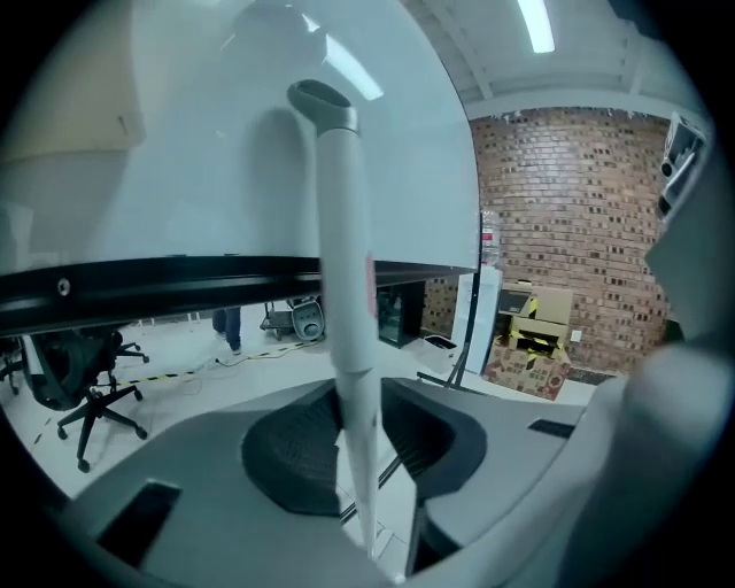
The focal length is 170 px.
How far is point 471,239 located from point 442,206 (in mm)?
390

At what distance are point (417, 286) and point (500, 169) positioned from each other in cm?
138.2

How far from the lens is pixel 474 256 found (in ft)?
2.19

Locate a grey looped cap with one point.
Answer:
(329, 111)

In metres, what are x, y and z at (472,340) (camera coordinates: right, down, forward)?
(0.848, 0.400, 1.154)

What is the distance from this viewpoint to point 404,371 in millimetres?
1246

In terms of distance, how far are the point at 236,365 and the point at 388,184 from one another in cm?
158.7

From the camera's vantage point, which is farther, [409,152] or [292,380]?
[292,380]

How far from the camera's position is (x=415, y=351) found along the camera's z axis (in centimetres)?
155.0

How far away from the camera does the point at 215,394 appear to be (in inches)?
31.45

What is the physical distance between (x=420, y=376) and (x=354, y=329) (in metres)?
1.23

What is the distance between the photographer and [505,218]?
46.22 inches

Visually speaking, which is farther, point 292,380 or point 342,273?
point 292,380

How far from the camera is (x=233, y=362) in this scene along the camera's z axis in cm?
117.2

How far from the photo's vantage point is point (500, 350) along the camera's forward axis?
0.98 metres

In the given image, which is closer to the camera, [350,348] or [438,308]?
[350,348]

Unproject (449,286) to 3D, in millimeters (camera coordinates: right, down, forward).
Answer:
(893, -14, 1631)

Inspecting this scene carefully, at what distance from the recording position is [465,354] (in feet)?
2.67
